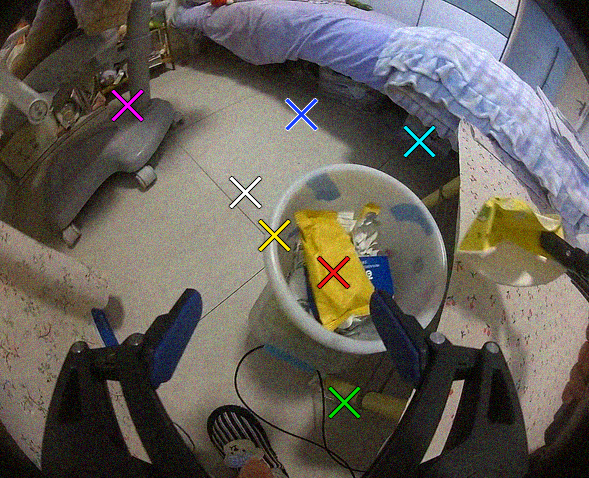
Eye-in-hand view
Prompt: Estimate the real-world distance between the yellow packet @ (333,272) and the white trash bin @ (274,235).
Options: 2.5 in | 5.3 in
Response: 2.5 in

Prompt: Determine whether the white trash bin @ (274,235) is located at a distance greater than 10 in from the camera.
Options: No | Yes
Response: No

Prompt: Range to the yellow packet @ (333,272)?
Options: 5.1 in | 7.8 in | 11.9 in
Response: 7.8 in

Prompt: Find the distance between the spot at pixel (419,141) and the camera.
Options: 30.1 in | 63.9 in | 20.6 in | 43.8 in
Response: 30.1 in

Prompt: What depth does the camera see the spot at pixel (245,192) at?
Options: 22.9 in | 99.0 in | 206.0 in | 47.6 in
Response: 22.9 in

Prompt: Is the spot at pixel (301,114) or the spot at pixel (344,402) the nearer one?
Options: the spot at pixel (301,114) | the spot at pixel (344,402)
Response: the spot at pixel (344,402)

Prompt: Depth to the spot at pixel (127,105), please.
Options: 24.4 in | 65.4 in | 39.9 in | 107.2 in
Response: 24.4 in

